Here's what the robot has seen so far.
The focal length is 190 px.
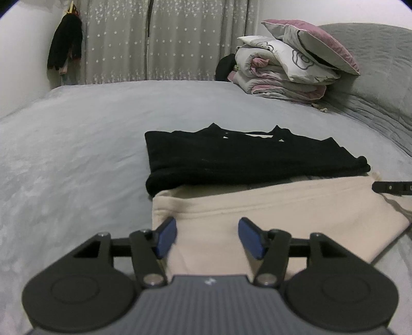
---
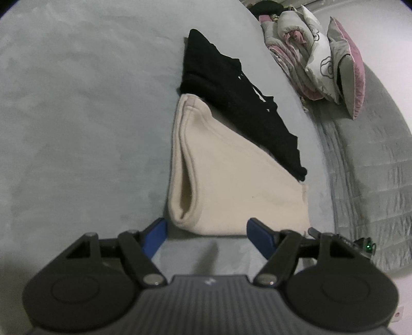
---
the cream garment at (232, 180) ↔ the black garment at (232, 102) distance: 11.9 centimetres.
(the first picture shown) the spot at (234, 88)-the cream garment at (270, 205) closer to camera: The cream garment at (270, 205).
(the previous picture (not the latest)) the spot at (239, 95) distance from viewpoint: 86.0 centimetres.
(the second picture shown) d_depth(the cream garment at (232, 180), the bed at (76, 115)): 11.6 centimetres.
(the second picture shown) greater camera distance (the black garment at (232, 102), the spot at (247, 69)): The spot at (247, 69).
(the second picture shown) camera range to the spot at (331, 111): 98.6 centimetres.
